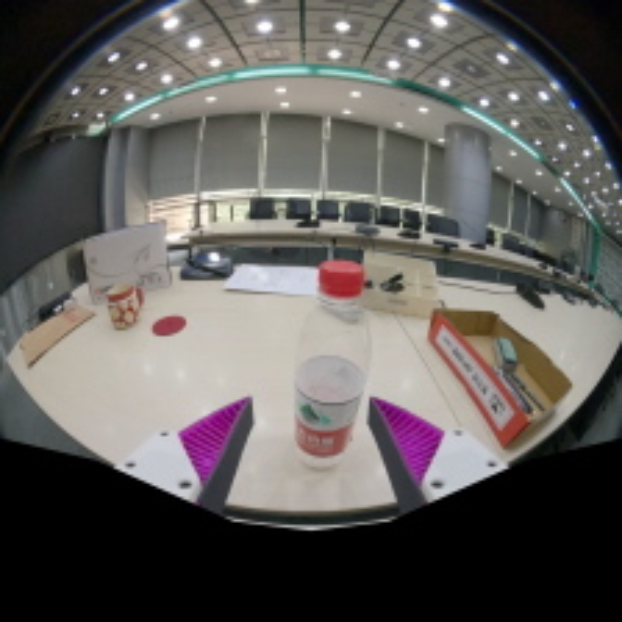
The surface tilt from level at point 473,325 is 88°.
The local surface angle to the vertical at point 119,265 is 2°.
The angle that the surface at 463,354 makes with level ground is 87°.
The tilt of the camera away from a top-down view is 63°.
